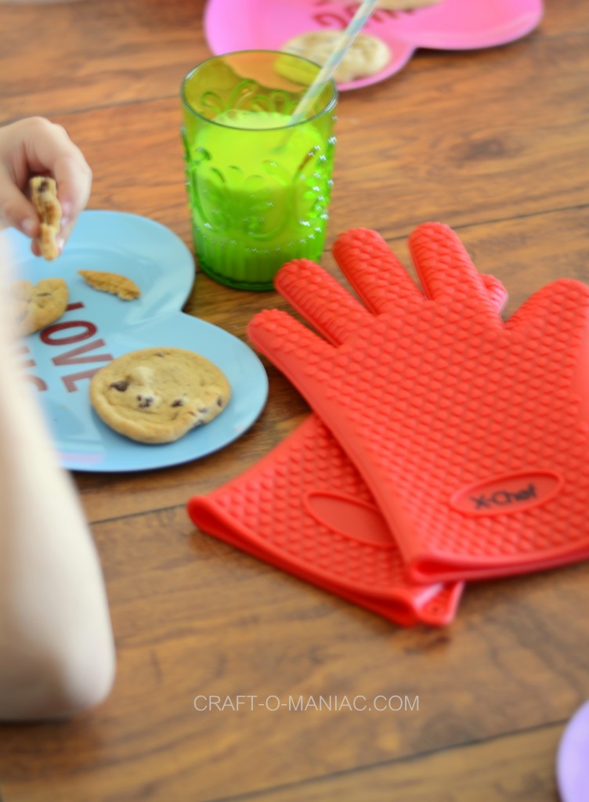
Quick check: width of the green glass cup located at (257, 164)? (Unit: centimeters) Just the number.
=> 7.7
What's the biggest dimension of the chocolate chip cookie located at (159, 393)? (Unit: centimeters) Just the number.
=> 6.7
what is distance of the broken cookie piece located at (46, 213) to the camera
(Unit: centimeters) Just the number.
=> 69.7
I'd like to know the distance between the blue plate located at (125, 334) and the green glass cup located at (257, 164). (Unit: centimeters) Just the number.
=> 11.0
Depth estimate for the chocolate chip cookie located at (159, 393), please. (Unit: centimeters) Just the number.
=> 68.6
